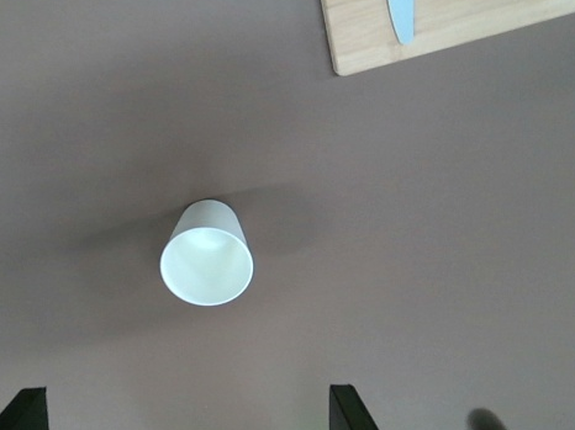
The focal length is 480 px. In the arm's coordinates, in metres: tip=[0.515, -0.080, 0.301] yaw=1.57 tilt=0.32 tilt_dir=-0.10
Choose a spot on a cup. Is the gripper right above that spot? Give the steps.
Cup: pixel (194, 274)
Going straight down, the gripper lands at: (214, 147)
Gap right in the picture ≈ -0.018 m
Gap up in the picture ≈ -0.098 m
Picture right, in the arm's axes = (cos(yaw), sin(yaw)) = (cos(1.57), sin(1.57)) = (0.001, 1.000)
Picture up, in the arm's axes = (-sin(yaw), cos(yaw)) = (-1.000, 0.001)
Move = gap right × picture right + gap up × picture up = -0.018 × (0.001, 1.000) + (-0.098) × (-1.000, 0.001) = (0.098, -0.018) m
New position = tip + move = (0.515, -0.080) + (0.098, -0.018) = (0.613, -0.098) m
Distance to move = √(0.098² + (-0.018)²) = 0.100 m
Lined up (within 0.02 m)? 0.100 ≥ 0.02, so no
